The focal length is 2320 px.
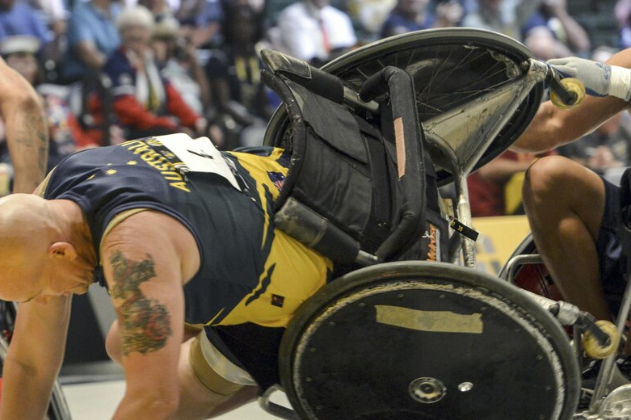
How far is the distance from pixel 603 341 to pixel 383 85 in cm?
93

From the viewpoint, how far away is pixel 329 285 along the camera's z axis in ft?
17.9

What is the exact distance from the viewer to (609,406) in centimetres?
645

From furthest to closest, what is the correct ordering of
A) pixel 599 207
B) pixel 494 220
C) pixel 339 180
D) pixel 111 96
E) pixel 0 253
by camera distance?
1. pixel 111 96
2. pixel 494 220
3. pixel 599 207
4. pixel 339 180
5. pixel 0 253

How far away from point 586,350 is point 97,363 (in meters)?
8.72

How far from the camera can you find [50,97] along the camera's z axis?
17.6m

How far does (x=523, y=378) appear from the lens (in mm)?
5548

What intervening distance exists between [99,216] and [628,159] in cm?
1481

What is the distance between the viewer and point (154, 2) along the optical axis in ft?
63.4

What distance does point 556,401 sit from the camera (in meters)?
5.57

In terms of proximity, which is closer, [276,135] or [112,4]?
[276,135]

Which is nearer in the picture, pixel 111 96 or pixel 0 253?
pixel 0 253

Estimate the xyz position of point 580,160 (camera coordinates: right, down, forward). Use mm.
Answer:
(2244, -421, 19625)

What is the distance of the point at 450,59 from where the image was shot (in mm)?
6636

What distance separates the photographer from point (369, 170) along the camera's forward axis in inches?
240

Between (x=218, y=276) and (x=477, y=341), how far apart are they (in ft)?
2.08

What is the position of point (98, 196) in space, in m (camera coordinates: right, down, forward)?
(-0.50, -0.03, 5.34)

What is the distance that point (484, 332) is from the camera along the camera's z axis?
216 inches

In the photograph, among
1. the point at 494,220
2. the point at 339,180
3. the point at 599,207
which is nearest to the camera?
the point at 339,180

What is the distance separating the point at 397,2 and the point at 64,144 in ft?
18.9

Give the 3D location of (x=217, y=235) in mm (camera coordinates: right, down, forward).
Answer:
(-232, 60, 5510)

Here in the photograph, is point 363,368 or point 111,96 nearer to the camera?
point 363,368

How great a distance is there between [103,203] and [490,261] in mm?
9362
